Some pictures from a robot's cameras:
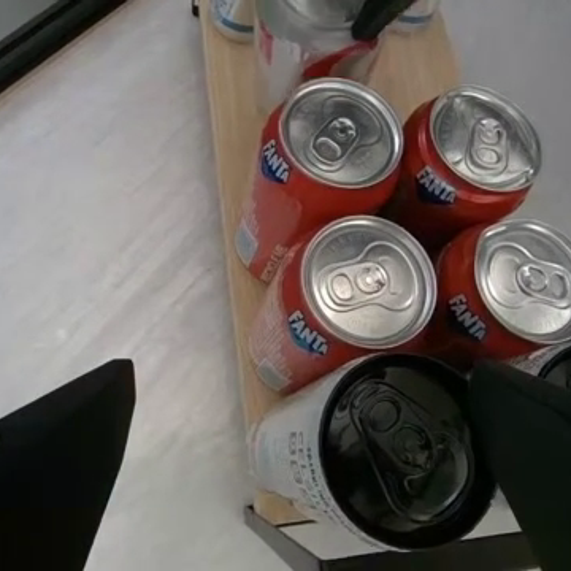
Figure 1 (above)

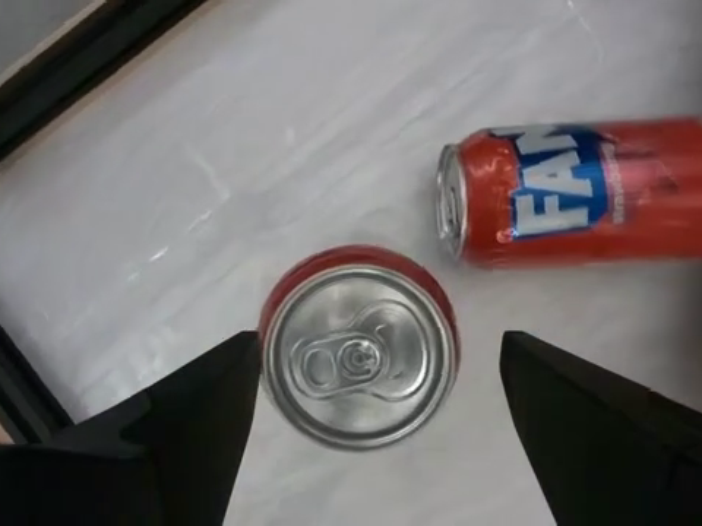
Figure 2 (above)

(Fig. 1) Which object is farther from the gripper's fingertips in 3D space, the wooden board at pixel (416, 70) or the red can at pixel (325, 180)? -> the wooden board
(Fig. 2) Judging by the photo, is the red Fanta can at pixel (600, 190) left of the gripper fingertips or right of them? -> right
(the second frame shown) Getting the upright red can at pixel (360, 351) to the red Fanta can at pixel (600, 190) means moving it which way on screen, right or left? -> right
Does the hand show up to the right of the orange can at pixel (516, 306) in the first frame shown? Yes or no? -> no
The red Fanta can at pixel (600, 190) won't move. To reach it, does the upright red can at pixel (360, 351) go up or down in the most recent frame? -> up
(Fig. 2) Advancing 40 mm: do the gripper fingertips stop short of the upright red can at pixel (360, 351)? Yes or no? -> no
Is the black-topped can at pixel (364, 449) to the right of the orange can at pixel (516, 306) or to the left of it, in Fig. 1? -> left
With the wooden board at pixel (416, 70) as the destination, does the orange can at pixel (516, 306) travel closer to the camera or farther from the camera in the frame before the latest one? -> farther
